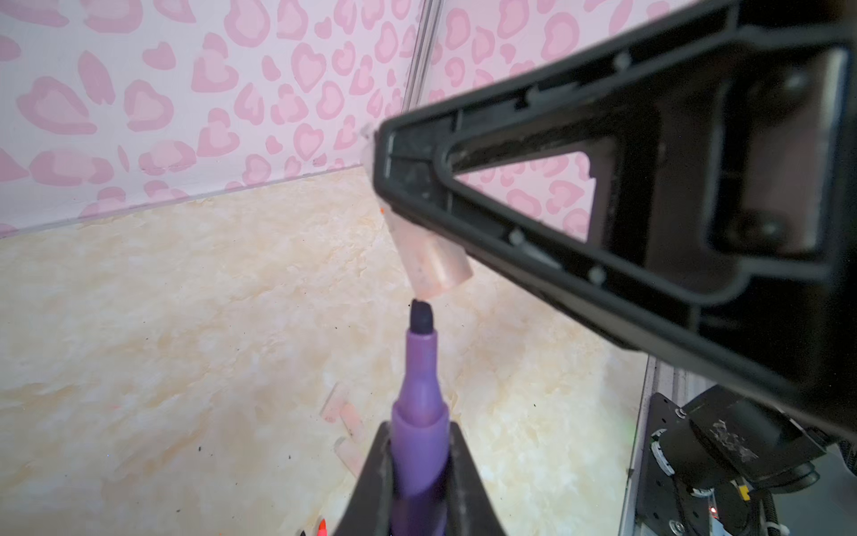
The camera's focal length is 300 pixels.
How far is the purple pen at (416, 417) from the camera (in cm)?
6.8
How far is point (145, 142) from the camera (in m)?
0.446
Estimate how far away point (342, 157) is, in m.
0.743
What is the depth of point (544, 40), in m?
0.587
